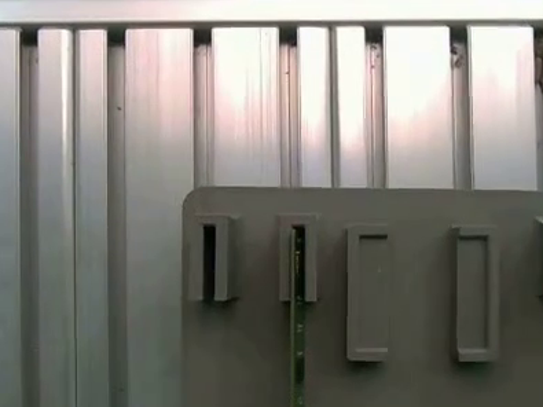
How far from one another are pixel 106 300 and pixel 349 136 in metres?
0.134

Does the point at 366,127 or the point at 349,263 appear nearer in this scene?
the point at 349,263

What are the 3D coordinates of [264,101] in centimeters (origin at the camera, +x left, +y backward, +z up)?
(0.3, -25.8, 4.7)

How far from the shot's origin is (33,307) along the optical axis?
25.5 cm

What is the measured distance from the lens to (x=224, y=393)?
0.236 metres

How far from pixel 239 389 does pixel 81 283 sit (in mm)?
87

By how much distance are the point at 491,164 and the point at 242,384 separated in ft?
0.496

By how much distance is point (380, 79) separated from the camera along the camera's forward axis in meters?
0.259

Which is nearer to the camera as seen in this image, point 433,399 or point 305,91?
point 433,399

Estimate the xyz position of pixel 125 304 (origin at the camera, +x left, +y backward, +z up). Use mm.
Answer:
(66, -253, -47)

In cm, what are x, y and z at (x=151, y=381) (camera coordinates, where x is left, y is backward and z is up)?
(5.4, -24.5, -8.1)

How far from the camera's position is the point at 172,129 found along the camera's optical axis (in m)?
0.260

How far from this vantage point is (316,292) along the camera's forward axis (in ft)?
0.776

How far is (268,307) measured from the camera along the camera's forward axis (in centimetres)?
23.8

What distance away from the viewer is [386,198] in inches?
9.45

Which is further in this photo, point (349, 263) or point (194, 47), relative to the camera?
point (194, 47)

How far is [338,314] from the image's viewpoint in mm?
235

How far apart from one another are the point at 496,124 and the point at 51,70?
0.208 metres

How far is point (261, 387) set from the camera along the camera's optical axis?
23.5cm

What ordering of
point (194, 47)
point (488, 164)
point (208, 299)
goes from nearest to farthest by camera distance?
point (208, 299)
point (488, 164)
point (194, 47)

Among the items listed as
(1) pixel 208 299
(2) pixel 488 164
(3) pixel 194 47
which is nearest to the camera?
(1) pixel 208 299

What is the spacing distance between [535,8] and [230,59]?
0.145 m

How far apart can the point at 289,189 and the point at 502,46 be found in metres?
0.121
